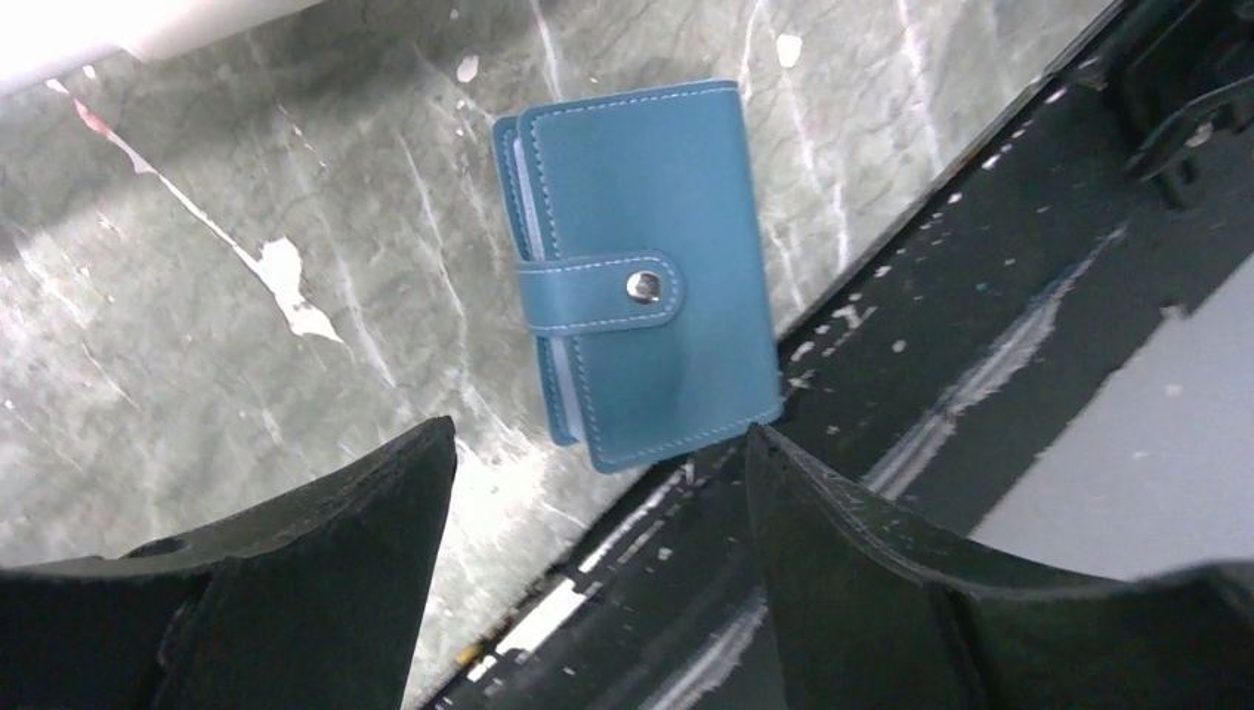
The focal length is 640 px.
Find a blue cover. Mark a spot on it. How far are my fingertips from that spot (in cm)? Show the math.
Where the fingertips would meet: at (599, 434), depth ≈ 14.9 cm
Blue cover: at (624, 166), depth ≈ 17.7 cm
Forward = object depth − fingertip depth = 17.7 − 14.9 = 2.8 cm
Right of the fingertips ≈ 0.6 cm
Down from the fingertips ≈ -7.1 cm
Total distance = √(forward² + right² + down²) = √(2.8² + 0.6² + (-7.1)²) = 7.7 cm
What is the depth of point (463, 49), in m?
0.188
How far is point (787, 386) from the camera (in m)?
0.235
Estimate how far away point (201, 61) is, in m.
0.171
